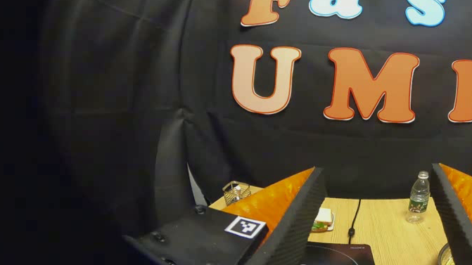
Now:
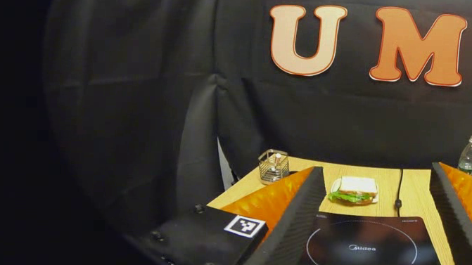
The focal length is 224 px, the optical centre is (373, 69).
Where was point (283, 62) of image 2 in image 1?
[243, 100]
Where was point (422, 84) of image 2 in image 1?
[375, 122]
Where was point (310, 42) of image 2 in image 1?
[267, 82]
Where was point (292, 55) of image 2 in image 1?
[252, 95]
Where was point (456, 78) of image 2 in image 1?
[409, 115]
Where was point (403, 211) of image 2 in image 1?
[355, 239]
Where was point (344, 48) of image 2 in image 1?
[299, 89]
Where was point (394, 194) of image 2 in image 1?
[350, 222]
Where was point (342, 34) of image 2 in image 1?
[297, 75]
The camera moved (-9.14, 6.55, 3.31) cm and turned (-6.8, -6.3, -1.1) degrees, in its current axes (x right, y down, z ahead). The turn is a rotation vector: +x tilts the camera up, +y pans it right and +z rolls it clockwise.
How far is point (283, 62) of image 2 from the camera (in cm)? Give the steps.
Match in image 1: (243, 100)
Lens distortion: too large to triangulate
Depth ~ 88.7 cm
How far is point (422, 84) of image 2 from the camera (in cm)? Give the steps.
Match in image 1: (375, 122)
Lens distortion: too large to triangulate
Depth ~ 86.6 cm
